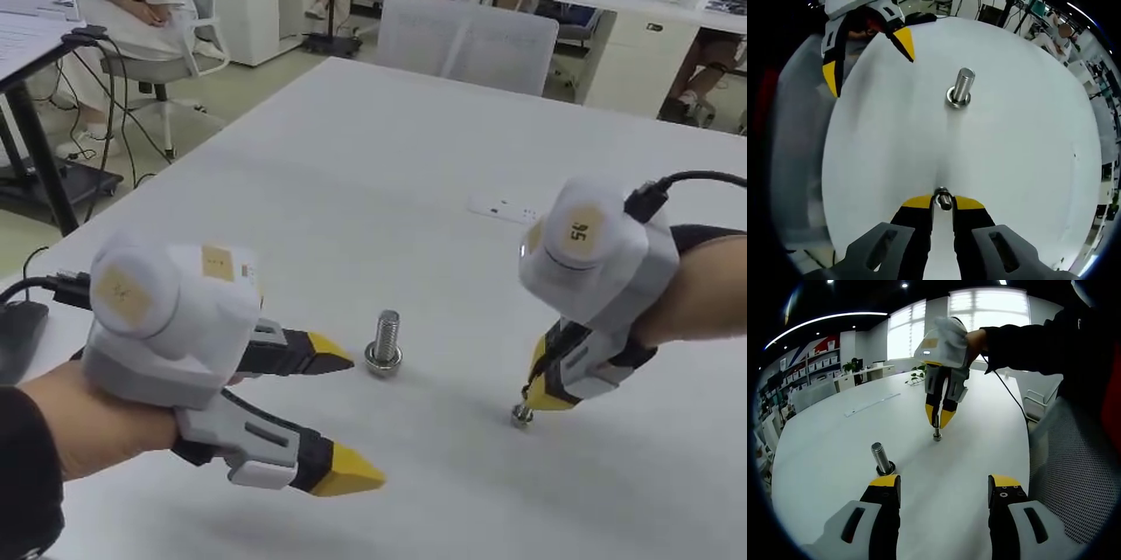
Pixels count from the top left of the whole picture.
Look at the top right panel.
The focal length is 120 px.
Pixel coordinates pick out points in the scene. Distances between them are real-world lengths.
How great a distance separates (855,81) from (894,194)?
22.5 centimetres

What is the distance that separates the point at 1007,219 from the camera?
14.7cm

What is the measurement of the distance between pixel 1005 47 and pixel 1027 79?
4.89 inches

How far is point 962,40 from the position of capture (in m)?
0.223

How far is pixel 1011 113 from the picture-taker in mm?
184

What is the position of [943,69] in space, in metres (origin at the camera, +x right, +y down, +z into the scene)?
(0.009, -0.131, 0.195)

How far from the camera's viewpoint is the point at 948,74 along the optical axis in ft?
0.635

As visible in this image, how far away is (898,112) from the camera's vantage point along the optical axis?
0.175m

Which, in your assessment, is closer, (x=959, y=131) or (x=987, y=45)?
(x=959, y=131)

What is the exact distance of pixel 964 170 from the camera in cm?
16.1

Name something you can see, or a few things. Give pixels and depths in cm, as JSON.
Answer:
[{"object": "large bolt", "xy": [961, 84], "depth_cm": 13.3}, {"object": "small bolt", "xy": [943, 199], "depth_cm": 12.0}]

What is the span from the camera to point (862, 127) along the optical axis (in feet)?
0.550

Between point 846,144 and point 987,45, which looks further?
point 987,45

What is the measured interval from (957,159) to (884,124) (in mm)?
117

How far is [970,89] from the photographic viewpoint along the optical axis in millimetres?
189

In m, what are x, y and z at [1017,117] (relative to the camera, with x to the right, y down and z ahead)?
(0.139, -0.045, 0.184)

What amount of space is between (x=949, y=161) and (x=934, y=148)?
0.083 ft

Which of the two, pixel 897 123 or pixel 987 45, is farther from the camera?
pixel 987 45
